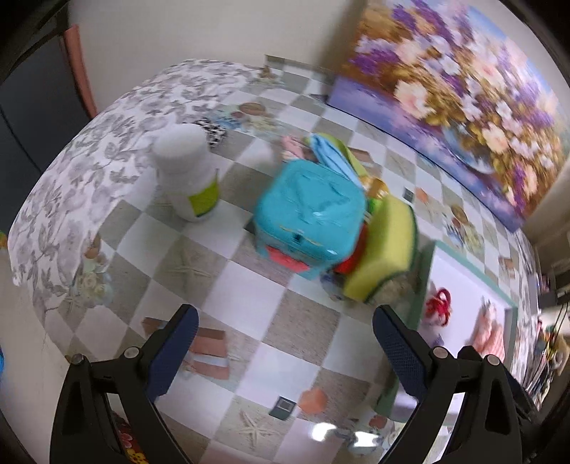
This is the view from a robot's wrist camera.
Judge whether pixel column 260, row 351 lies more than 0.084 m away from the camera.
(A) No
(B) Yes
B
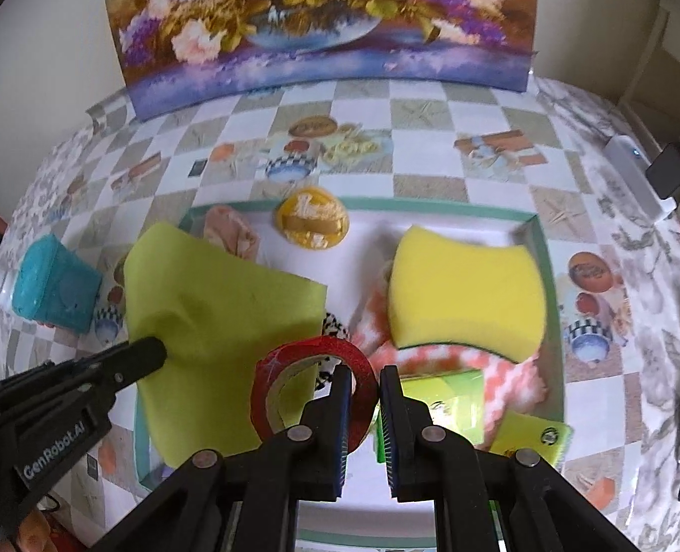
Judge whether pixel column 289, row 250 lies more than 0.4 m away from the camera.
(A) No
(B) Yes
A
